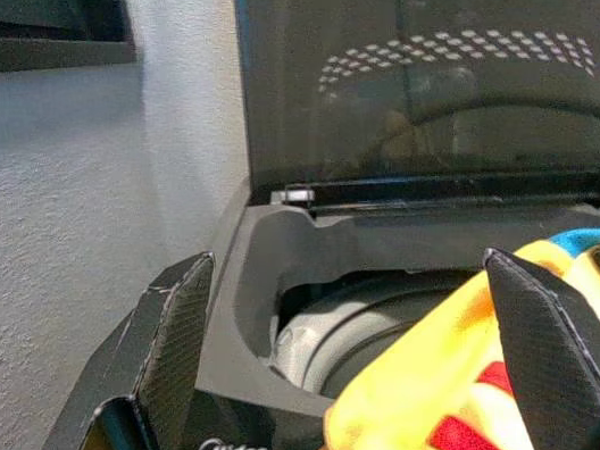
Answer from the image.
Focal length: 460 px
| depth reading for the surface at 558,314 | 8.4cm. |
| depth reading for the surface at 351,199 | 50.2cm. |
| depth reading for the surface at 257,217 | 46.0cm. |
| depth reading for the surface at 555,123 | 46.8cm. |
| depth reading for the surface at 90,101 | 49.2cm. |
